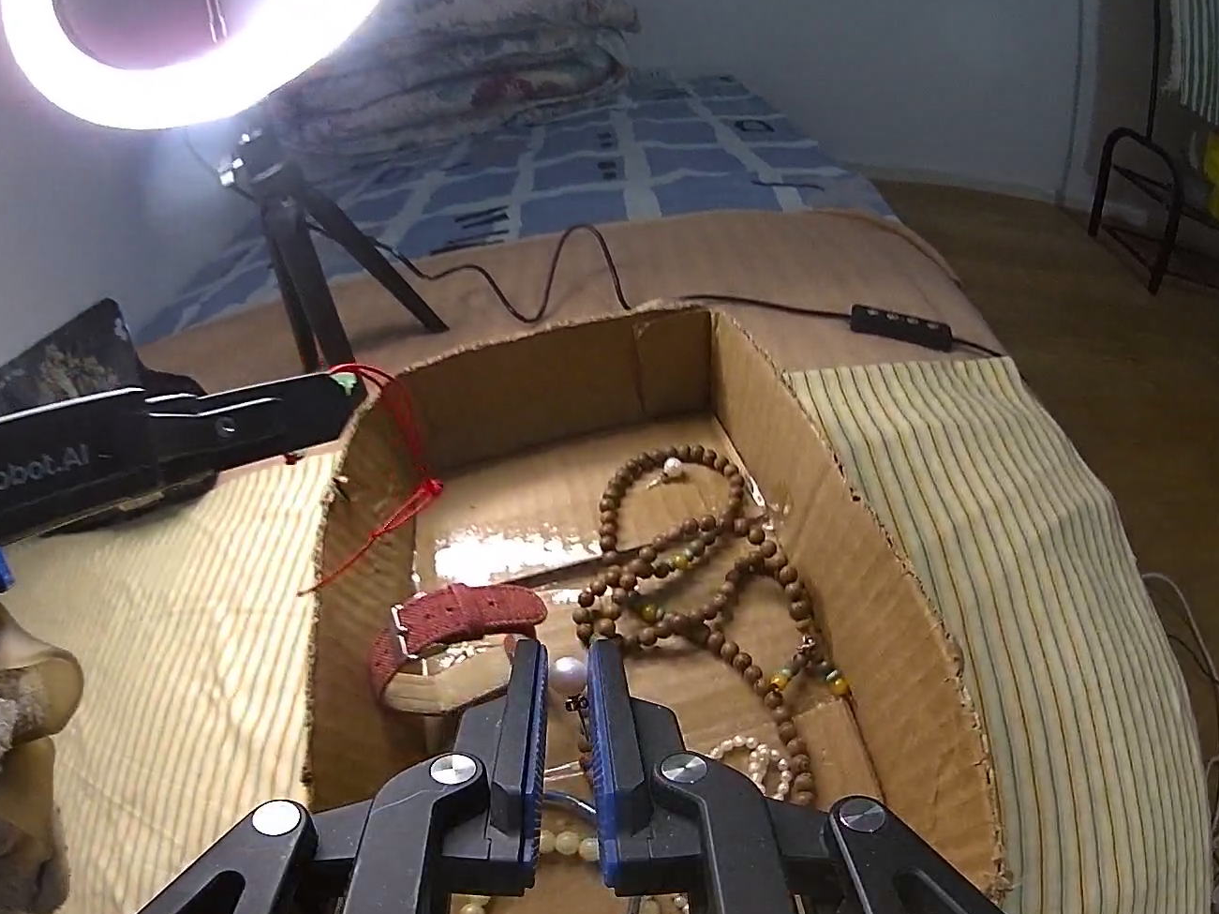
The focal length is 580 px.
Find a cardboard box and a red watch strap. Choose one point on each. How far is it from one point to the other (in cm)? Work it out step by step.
Cardboard box: at (528, 424), depth ≈ 27.8 cm
Red watch strap: at (450, 614), depth ≈ 16.9 cm
Gap in the image plane ≈ 7.5 cm
Depth gap = 27.8 - 16.9 = 10.9 cm
Straight-line distance = sqrt(gap in the image plane^2 + depth gap^2) = sqrt(7.5^2 + 10.9^2) = 13.2 cm
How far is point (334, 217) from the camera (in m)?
0.303
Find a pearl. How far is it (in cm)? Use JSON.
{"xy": [570, 673], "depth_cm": 20.2}
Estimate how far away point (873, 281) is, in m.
0.355
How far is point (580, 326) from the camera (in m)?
0.249
